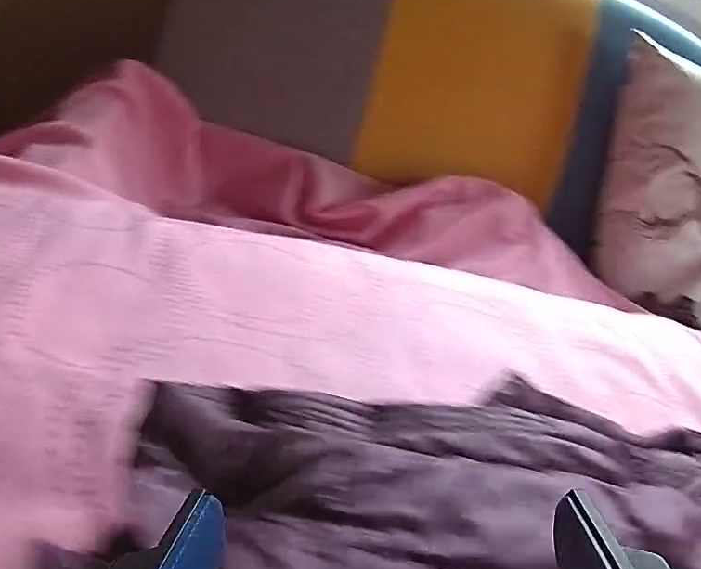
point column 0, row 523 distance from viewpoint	7.9 in
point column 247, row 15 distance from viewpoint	34.6 in
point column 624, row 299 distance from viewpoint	38.4 in
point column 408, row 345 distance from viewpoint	15.0 in
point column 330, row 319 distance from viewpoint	15.1 in
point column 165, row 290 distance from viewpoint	14.4 in
